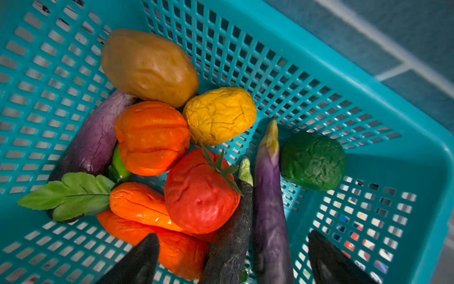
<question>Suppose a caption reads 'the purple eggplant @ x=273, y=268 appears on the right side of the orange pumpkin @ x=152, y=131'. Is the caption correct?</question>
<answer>yes</answer>
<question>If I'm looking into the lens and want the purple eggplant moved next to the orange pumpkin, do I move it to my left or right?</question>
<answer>right</answer>
